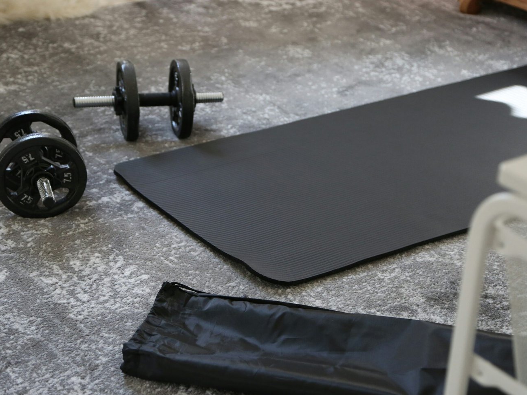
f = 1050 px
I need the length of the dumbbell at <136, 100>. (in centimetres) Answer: Estimated 37 cm.
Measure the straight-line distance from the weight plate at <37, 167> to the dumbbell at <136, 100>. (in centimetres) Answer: Around 38 cm.
